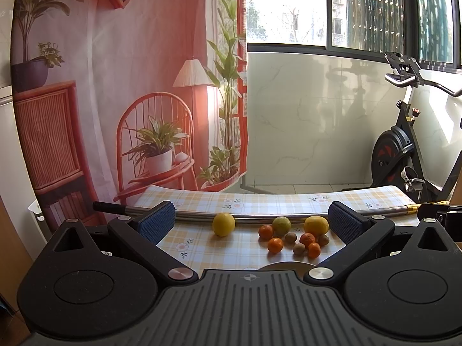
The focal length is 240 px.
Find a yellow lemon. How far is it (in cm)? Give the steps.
Pixel: (223, 223)
Edge pixels: (223, 212), (223, 236)
Span in the image = 236 − 212 = 24 px
Actual span ≈ 5.9 cm
Depth = focal length × actual span ÷ span in the image = 240 × 5.9 ÷ 24 = 59.0 cm
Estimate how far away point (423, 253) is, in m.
0.059
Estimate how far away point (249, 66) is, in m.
1.536
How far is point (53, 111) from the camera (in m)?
0.509
